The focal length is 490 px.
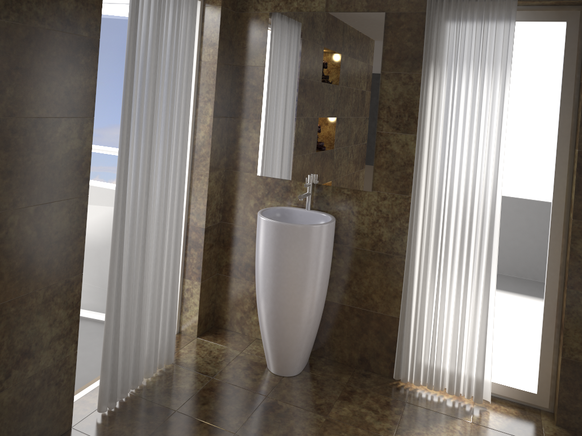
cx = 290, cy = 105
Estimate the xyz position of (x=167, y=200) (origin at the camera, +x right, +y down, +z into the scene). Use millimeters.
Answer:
(-683, 528, 2728)

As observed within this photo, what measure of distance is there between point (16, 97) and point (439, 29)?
2.14m

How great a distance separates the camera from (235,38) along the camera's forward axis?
3.34 meters

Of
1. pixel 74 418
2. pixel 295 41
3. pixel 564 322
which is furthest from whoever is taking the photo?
pixel 295 41

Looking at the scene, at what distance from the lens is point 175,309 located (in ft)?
9.24

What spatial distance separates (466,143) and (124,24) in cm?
231

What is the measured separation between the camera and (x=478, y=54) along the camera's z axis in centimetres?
269

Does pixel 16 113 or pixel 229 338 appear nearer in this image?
pixel 16 113

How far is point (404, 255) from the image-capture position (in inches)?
112

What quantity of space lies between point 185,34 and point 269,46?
2.14ft

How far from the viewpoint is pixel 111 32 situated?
131 inches

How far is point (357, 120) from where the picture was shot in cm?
298

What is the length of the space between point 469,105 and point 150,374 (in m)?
2.28

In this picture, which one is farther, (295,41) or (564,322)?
(295,41)

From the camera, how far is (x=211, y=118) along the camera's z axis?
10.4 feet

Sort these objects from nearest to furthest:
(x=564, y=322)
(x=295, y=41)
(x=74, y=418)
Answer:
(x=74, y=418), (x=564, y=322), (x=295, y=41)

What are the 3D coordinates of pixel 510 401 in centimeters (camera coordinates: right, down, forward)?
(121, 164, 272)

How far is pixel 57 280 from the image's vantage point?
211 centimetres

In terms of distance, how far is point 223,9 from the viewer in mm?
3177

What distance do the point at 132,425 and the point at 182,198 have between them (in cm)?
110

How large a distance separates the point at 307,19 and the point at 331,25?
0.16 m

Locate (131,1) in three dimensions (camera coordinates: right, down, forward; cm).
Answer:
(-76, -49, 235)

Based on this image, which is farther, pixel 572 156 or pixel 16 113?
pixel 572 156
